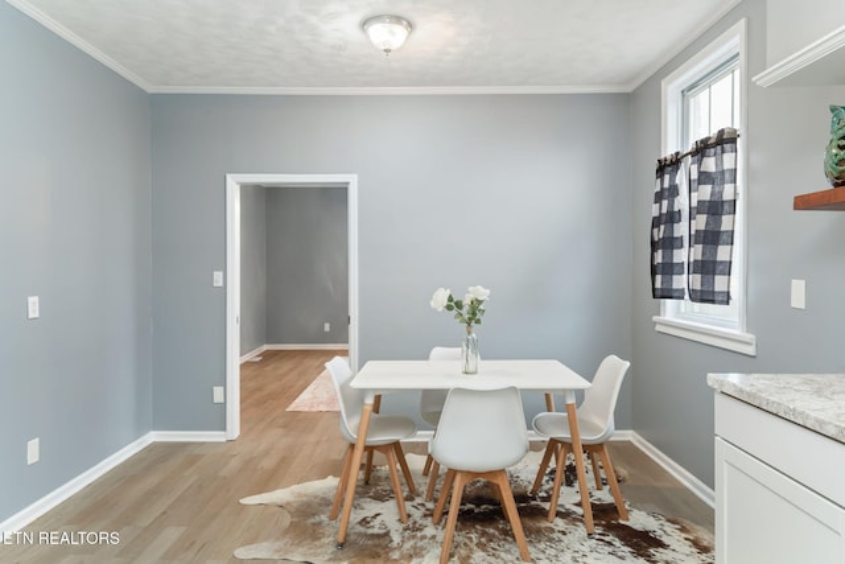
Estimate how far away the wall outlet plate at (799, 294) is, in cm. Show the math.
Opposite edges: (798, 279), (798, 309)
True size: about 12.7 cm
Apparent size = 309 - 279 = 30 px
Focal length: about 510 px
Depth = focal length * true size / apparent size = 510 * 12.7 / 30 = 215.9 cm
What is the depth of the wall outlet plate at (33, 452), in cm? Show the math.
Opposite edges: (33, 438), (32, 464)
True size: about 13.4 cm
Apparent size = sqrt((33 - 32)^2 + (464 - 438)^2) = 26 px
Depth = focal length * true size / apparent size = 510 * 13.4 / 26 = 262.8 cm
